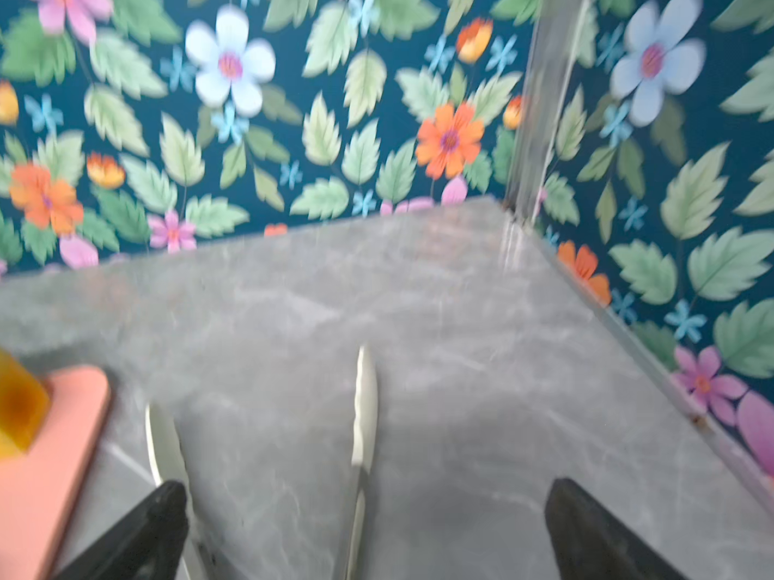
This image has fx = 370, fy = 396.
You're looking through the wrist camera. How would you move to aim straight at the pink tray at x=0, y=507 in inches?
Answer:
Needs 9.5 inches left and 5.7 inches down to point at the pink tray.
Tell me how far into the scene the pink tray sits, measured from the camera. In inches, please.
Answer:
The depth is 9.6 inches.
